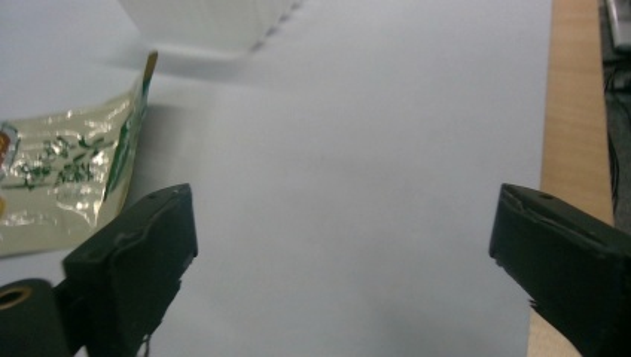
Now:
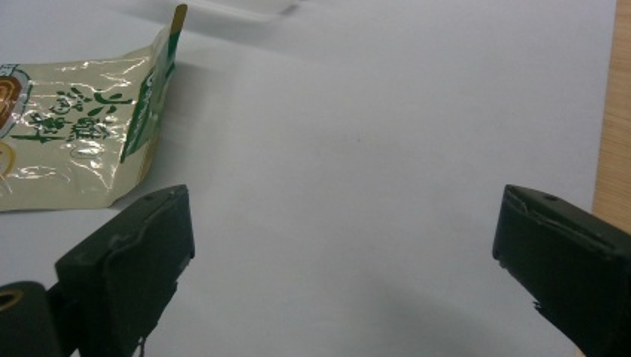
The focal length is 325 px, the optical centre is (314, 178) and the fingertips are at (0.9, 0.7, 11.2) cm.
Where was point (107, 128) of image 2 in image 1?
[91, 171]
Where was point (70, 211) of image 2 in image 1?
[58, 252]
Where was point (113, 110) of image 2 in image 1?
[96, 154]
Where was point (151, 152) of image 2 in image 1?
[126, 187]
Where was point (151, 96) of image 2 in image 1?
[129, 137]
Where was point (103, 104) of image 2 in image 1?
[87, 150]
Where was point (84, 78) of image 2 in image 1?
[68, 127]
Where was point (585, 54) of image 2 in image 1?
[527, 60]
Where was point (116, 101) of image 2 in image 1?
[99, 146]
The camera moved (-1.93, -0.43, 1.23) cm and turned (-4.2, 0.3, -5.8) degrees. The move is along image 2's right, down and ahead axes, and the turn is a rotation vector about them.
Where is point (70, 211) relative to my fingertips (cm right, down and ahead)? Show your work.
Match in image 1: (58, 252)
Lens distortion: small
With the camera's turn undone = (58, 252) rotated by (4.2, -0.3, 5.8) degrees = (53, 202)
Shift in x = 53 - 70 = -17 px
Pixels from centre = 53 - 314 = -261 px
Depth = (focal length * move right - pixels from centre * move ahead) / shift = (325 * (-1.93) - (-261) * 1.23) / (-17) = (-627.25 - (-321.03)) / (-17) = -306.22 / (-17) = 18.0 cm
Right of the camera ≈ -13.7 cm
Down from the camera ≈ 1.9 cm
From the fingertips = (right, down, depth) - fingertips = (-13.7, 1.9, 18.0) - (0.9, 0.7, 11.2) = (-14.6, 1.2, 6.8) cm
If I closed now, would that point be between the fingertips? no
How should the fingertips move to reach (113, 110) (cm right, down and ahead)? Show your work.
Match in image 1: (96, 154)
Lens distortion: small
With the camera's turn undone = (96, 154) rotated by (4.2, -0.3, 5.8) degrees = (96, 107)
Shift in x = 96 - 113 = -17 px
Pixels from centre = 96 - 314 = -218 px
Depth = (focal length * move right - pixels from centre * move ahead) / shift = (325 * (-1.93) - (-218) * 1.23) / (-17) = (-627.25 - (-268.14)) / (-17) = -359.11 / (-17) = 21.1 cm
Right of the camera ≈ -13.2 cm
Down from the camera ≈ -4.4 cm
From the fingertips = (right, down, depth) - fingertips = (-13.2, -4.4, 21.1) - (0.9, 0.7, 11.2) = (-14.1, -5.1, 9.9) cm
If I closed now, would that point be between the fingertips? no
